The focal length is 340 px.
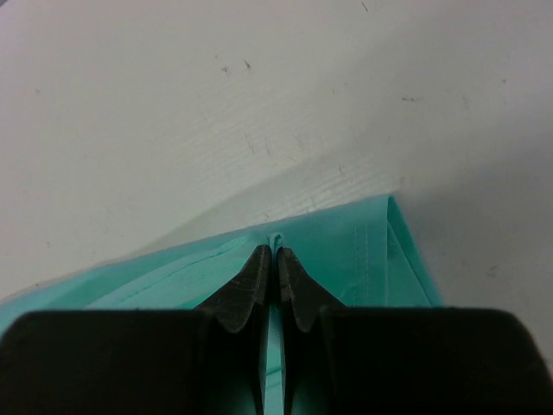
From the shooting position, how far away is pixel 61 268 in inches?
11.10

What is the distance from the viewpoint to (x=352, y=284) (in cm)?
19.4

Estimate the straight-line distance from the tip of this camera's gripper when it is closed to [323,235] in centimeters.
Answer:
6.0

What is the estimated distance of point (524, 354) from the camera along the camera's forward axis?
0.099ft

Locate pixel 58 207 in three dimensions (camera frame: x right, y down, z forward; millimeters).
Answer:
(-181, 1, 282)

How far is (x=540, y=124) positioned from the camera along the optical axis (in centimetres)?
16.9

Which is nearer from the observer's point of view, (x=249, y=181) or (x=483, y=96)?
(x=483, y=96)

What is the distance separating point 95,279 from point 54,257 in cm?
4.9

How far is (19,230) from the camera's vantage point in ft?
0.980

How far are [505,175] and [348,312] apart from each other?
0.600ft

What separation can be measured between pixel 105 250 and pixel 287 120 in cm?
17.4

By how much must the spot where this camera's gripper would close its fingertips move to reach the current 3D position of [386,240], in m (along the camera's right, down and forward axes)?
(0.066, 0.001, 0.041)

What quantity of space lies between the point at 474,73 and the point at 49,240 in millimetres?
331

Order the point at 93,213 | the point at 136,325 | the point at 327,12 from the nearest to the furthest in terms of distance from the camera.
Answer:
the point at 136,325 < the point at 327,12 < the point at 93,213

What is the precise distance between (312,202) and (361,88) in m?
0.073

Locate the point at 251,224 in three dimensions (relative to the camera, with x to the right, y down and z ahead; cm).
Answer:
(-1.5, 1.2, 22.3)

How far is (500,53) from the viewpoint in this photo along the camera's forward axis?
17.4cm

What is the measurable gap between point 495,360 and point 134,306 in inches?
10.25

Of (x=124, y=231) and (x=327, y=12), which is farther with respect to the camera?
(x=124, y=231)

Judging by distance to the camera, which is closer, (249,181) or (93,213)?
(249,181)

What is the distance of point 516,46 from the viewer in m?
0.172

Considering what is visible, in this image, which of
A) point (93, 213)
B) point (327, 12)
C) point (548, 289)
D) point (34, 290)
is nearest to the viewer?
point (548, 289)

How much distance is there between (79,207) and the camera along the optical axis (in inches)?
10.76

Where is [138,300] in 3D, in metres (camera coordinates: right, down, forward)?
(-0.100, 0.069, 0.250)

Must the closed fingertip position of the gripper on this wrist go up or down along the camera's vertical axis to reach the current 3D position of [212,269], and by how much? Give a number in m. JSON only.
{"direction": "down", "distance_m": 0.023}

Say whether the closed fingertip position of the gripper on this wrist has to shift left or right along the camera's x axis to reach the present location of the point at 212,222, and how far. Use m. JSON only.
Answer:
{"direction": "left", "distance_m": 0.039}

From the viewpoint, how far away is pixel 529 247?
172mm
